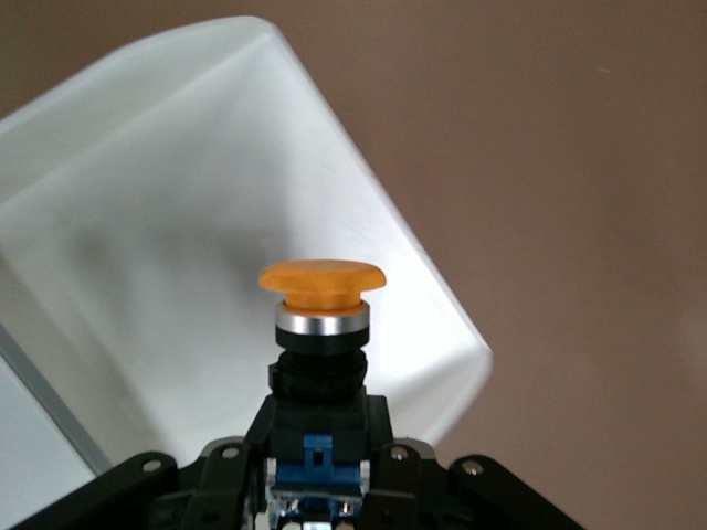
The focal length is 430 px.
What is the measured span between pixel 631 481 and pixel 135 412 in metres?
0.47

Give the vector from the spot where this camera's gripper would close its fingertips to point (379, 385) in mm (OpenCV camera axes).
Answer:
(26, 20, 120)

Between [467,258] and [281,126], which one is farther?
[467,258]

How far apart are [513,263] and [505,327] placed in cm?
6.4

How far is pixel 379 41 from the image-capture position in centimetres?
38.9

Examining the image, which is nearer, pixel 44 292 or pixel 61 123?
pixel 61 123

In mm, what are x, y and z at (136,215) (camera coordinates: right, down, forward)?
(-138, -32, 266)

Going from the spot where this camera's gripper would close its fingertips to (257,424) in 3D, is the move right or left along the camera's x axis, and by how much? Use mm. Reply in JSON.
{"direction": "left", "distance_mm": 20}

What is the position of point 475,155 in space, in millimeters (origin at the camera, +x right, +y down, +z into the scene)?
(114, -107, 408)

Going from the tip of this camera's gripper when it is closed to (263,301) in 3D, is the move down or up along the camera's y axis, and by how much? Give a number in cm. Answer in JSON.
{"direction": "up", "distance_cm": 3.7}

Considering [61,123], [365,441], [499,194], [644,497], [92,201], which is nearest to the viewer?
[365,441]

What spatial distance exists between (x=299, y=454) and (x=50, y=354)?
22.5 cm

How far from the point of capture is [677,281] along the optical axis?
42.9 centimetres

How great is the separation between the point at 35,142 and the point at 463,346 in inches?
11.36

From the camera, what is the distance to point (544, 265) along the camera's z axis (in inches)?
16.51

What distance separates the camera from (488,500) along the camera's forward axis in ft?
0.32

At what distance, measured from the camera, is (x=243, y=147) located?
10.55 inches

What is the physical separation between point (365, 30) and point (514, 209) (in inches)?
8.56

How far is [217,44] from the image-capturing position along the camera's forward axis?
0.26 m

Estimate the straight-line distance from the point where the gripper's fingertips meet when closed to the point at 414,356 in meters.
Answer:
0.13

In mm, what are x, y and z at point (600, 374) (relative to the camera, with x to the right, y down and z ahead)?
(248, 110, 431)

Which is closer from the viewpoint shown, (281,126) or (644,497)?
(281,126)

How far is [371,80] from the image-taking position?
391 mm

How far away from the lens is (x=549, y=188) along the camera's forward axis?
0.41 meters

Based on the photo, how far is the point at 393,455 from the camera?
4.57 inches

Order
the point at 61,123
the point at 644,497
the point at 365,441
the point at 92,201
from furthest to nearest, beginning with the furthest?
the point at 644,497 > the point at 92,201 > the point at 61,123 > the point at 365,441

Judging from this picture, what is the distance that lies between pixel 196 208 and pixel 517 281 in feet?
0.99
